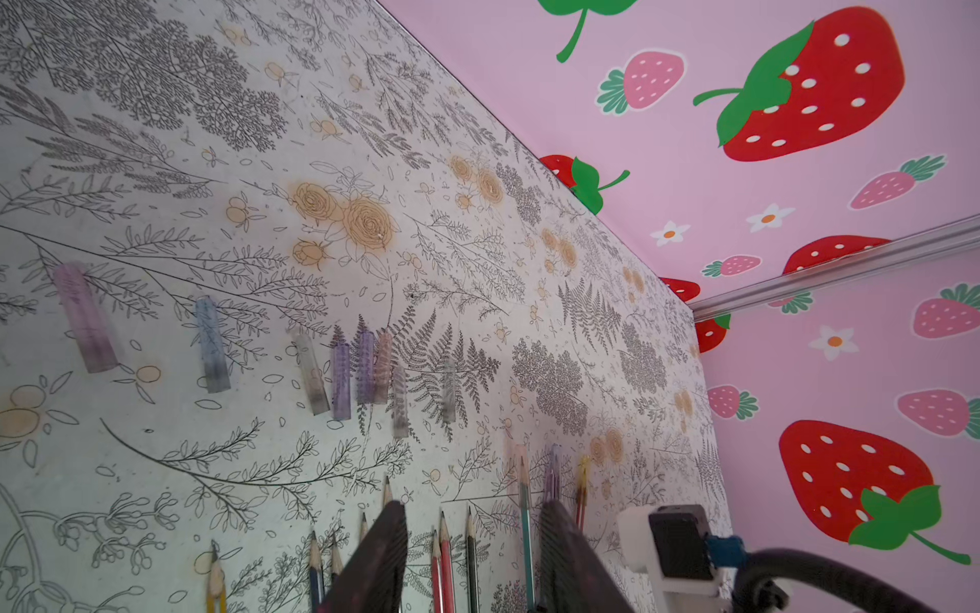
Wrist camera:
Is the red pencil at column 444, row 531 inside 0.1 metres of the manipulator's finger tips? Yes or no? no
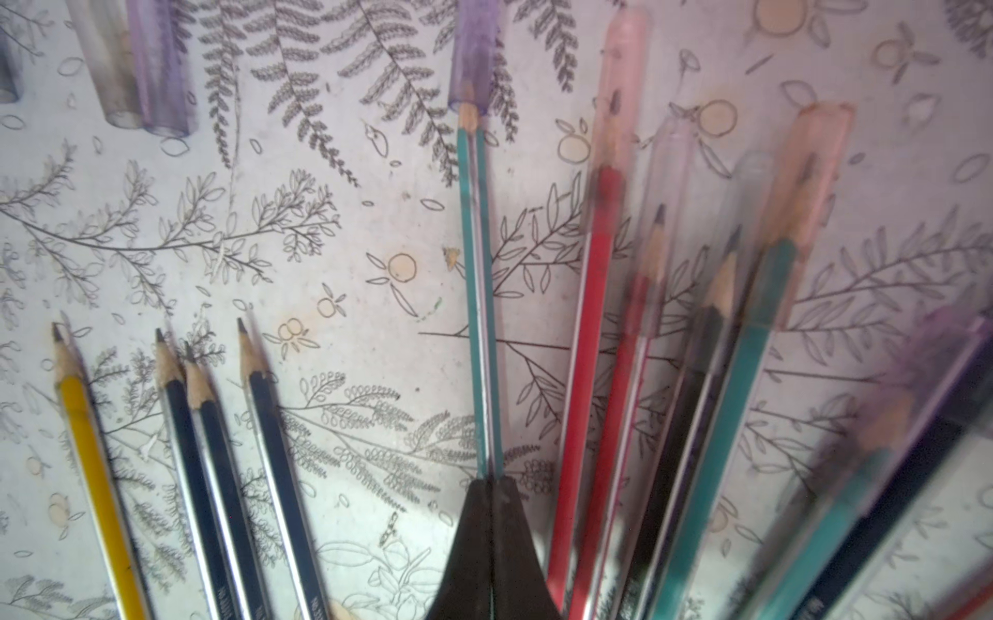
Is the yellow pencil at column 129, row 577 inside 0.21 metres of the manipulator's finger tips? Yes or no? yes
